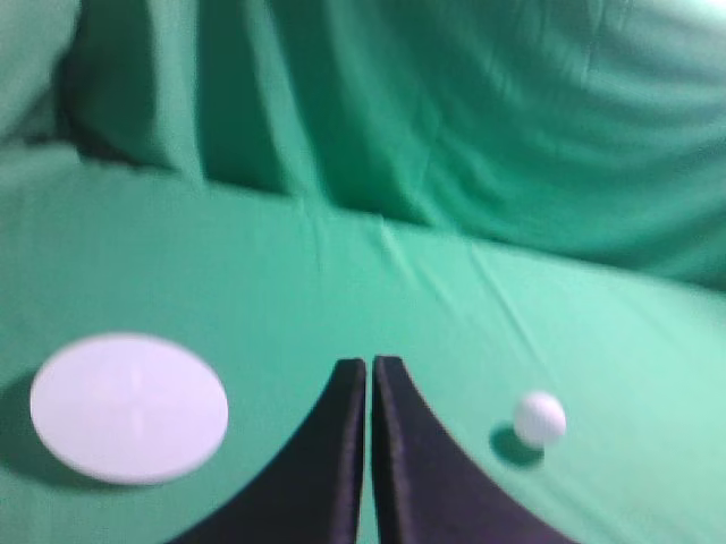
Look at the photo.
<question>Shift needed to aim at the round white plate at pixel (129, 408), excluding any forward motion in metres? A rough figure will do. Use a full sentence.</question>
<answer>The end effector points straight at the round white plate at pixel (129, 408) after shifting 0.15 m to the left and 0.14 m down.</answer>
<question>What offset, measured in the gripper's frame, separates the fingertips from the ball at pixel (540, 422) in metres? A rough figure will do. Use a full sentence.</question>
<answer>For the jaws to reach the ball at pixel (540, 422), they need to travel 0.13 m to the right, 0.20 m down and 0.25 m forward.</answer>
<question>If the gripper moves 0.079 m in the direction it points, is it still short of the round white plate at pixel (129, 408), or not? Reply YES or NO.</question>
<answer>YES</answer>
